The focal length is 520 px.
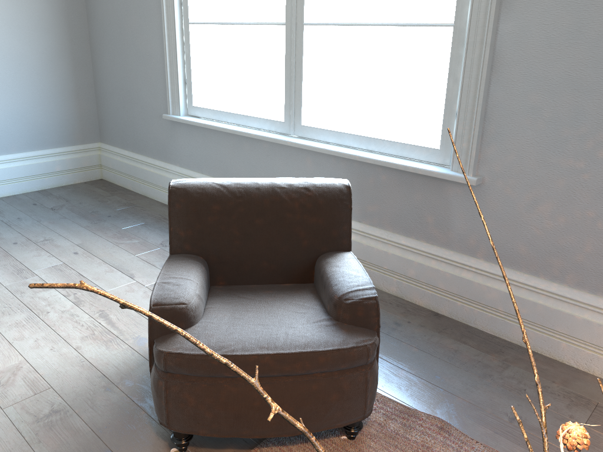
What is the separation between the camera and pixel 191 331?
1758 millimetres

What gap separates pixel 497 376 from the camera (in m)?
2.30

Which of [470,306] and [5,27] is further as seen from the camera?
[5,27]

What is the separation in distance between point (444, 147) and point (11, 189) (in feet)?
12.5

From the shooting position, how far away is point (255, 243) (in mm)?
2235

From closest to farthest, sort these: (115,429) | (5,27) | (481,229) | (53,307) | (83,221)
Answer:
(115,429) < (481,229) < (53,307) < (83,221) < (5,27)

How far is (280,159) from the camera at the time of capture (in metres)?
3.45

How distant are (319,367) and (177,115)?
2947mm

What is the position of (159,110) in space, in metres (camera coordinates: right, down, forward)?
(-1.16, -0.92, 4.29)

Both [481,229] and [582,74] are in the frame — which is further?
[481,229]

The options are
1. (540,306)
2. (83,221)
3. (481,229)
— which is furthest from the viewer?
(83,221)

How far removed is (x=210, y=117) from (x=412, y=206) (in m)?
1.82

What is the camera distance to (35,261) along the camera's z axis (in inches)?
131

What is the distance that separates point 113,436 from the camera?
1.91 m

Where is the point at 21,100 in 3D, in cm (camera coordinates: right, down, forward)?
(-243, -106, 452)

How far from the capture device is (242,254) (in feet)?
7.34

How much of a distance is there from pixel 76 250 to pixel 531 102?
2.89m

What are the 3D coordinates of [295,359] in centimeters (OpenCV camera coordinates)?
(-2, 44, 166)

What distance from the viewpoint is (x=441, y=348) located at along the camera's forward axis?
2502 millimetres

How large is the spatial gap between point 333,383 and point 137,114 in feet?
11.6

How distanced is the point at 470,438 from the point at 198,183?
4.75 feet

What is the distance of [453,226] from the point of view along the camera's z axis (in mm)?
2685

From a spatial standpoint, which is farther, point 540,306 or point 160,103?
point 160,103
